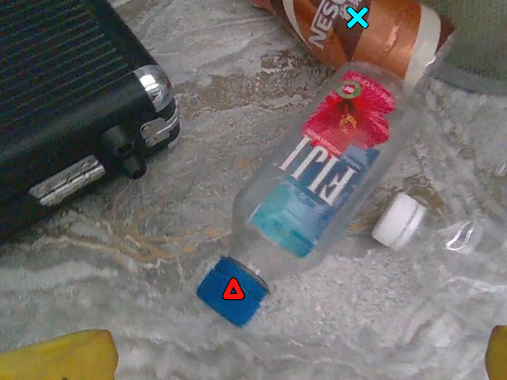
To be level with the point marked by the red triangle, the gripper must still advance 7 cm.
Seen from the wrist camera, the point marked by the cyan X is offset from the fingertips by 3 cm to the right.
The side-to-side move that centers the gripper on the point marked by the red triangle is 3 cm to the left.
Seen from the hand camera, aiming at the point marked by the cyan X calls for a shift up.
